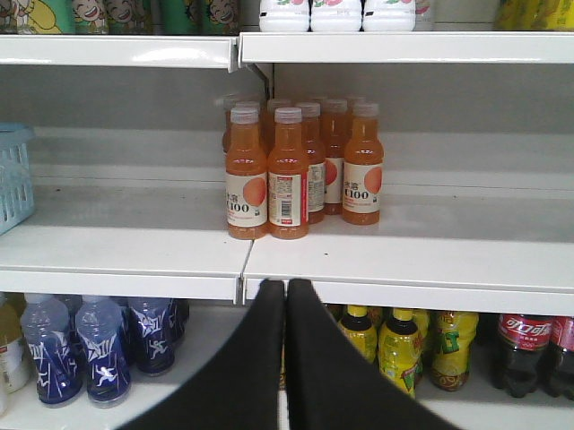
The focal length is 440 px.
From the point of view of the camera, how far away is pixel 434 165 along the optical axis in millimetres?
860

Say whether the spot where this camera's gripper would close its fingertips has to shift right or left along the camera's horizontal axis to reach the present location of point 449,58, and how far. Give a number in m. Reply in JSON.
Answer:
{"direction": "right", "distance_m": 0.170}

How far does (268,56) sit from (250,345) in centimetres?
42.7

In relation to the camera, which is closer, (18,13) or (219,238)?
(18,13)

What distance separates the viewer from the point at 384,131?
85.2cm

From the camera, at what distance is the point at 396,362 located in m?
0.68

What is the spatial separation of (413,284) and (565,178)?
0.48 metres

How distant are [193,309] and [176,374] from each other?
0.19 meters

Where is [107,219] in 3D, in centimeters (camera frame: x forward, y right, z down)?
(76.1, -30.2, 2.8)

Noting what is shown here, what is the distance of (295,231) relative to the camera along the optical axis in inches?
26.81

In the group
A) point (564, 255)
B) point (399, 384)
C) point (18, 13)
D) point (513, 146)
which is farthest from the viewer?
point (513, 146)

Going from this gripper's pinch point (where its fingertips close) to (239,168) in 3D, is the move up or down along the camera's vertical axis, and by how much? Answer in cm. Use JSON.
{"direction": "up", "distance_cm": 7.9}

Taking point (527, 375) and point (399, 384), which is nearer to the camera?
point (399, 384)

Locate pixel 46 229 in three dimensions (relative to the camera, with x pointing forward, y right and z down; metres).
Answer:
(0.721, -0.383, 0.044)

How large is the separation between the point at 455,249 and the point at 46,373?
68.1 centimetres

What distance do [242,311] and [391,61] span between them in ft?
2.32

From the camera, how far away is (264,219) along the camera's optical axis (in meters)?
0.69

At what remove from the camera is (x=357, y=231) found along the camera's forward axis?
715mm

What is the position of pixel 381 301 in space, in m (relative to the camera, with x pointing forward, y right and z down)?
(0.574, 0.125, 0.128)

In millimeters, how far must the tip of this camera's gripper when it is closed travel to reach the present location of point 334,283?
465

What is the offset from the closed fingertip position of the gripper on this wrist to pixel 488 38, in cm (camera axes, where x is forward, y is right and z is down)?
(32.6, 20.4, -19.4)

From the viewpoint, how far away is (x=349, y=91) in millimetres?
833

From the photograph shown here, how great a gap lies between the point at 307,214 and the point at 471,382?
1.457 feet

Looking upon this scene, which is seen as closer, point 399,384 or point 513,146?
point 399,384

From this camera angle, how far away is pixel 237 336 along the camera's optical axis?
3.42 inches

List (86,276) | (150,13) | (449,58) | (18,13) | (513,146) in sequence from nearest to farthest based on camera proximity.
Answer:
(449,58), (18,13), (86,276), (150,13), (513,146)

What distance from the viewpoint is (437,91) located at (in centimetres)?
81.5
